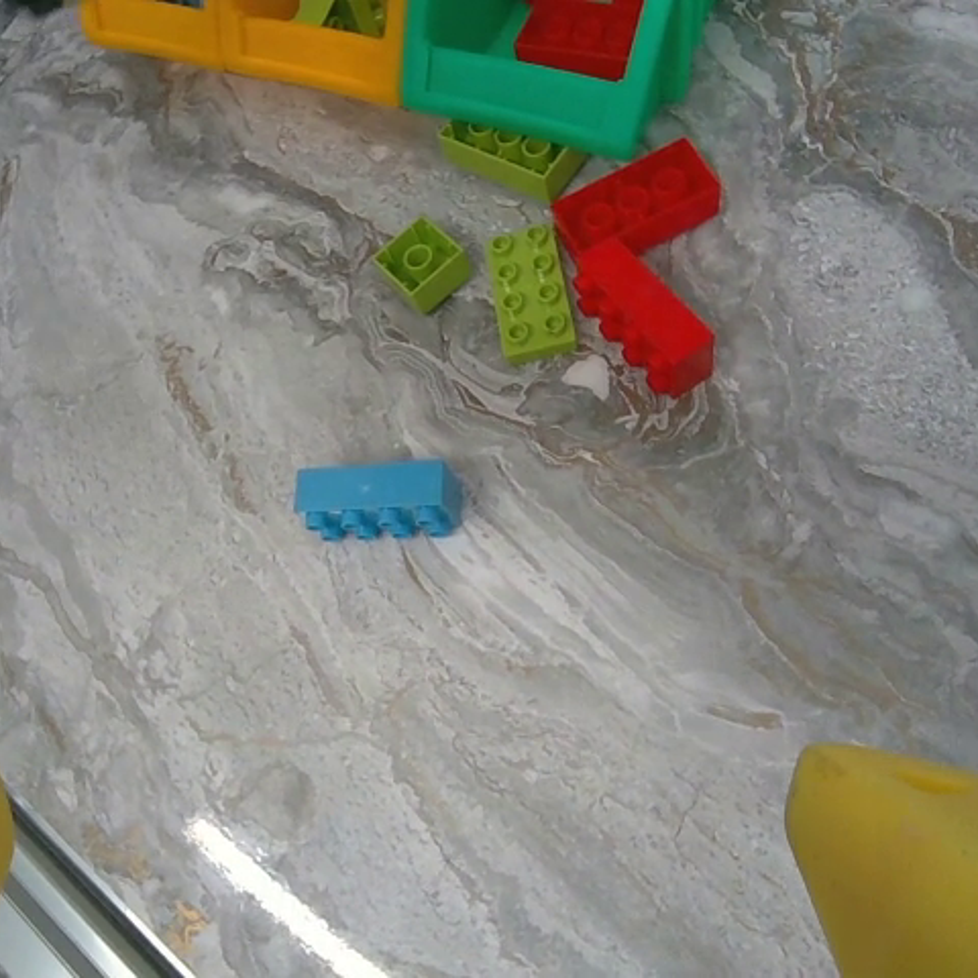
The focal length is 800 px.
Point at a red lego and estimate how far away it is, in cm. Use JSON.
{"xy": [661, 194], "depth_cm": 33.6}
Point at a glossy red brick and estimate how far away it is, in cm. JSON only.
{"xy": [571, 35], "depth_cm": 37.6}
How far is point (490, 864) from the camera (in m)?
0.29
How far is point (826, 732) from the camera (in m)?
0.27
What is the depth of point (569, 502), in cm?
32.6
